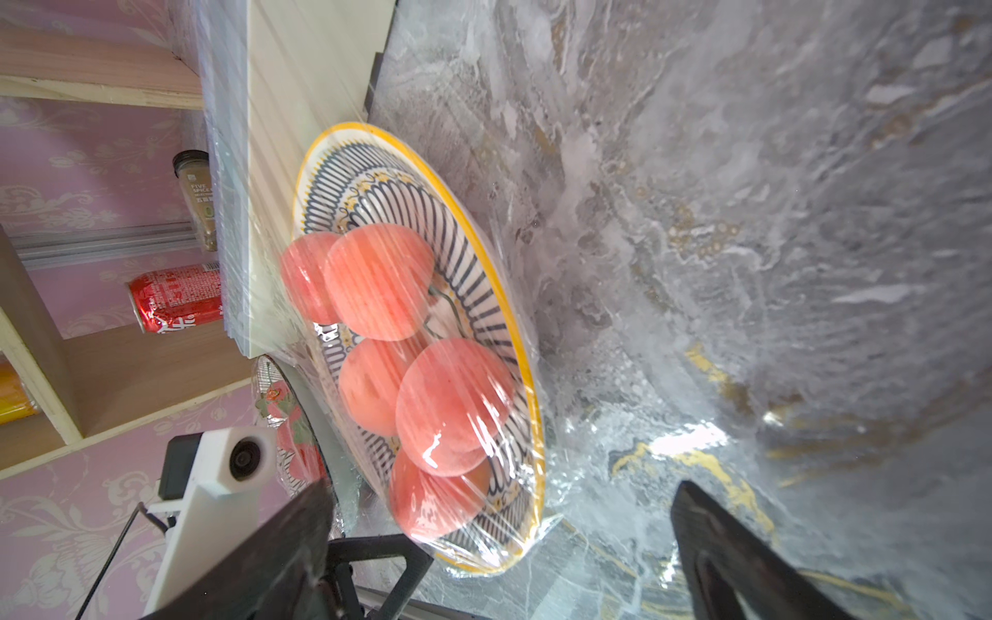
Give the fingertip-relative position of the dispenser box at <312, 107>, gripper frame. Measure in m.
left: 0.090 m, up: 0.092 m, forward: 0.125 m
What is the depth gap between the gripper fingertips and the plastic wrap at <456, 407>, along the approach direction only, in m?
0.034 m
The plastic wrap at <456, 407> is the target. How far do I shift sideways and vertically to align, in m?
left: 0.015 m, up: 0.001 m
